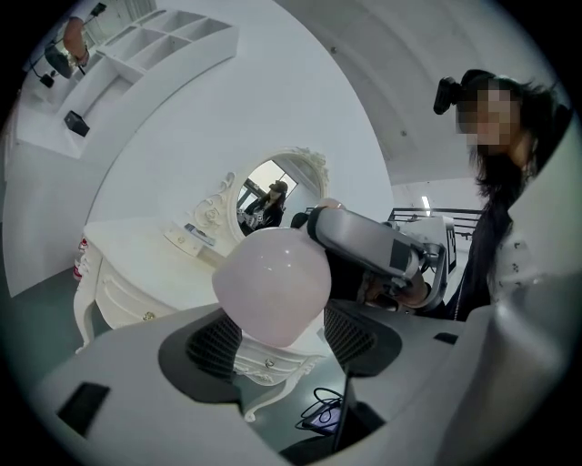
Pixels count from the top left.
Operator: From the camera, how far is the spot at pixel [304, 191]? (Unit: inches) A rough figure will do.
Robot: 32
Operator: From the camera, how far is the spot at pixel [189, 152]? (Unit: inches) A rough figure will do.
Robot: 23
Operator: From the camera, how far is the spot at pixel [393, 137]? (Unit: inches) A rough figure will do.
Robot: 121
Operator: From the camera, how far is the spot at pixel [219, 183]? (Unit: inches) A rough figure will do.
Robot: 24
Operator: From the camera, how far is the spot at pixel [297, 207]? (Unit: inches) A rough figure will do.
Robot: 32
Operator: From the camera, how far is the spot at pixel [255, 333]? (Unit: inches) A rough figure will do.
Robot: 3
